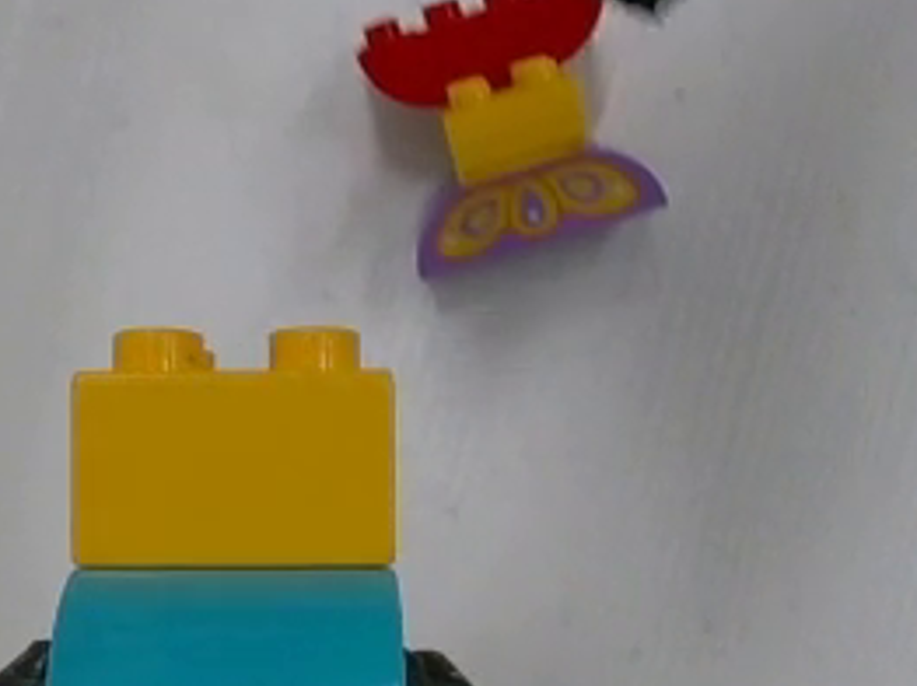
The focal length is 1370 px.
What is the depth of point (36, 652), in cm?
14.1
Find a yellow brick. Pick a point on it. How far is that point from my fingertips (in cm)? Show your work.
Where the fingertips would meet: at (232, 676), depth ≈ 14.9 cm
Yellow brick: at (211, 463), depth ≈ 13.5 cm
Forward = object depth − fingertip depth = 13.5 − 14.9 = -1.4 cm
Right of the fingertips ≈ -0.1 cm
Down from the fingertips ≈ -2.2 cm
Straight-line distance = √(forward² + right² + down²) = √((-1.4)² + (-0.1)² + (-2.2)²) = 2.6 cm
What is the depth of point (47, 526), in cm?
39.2
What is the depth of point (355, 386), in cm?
13.5
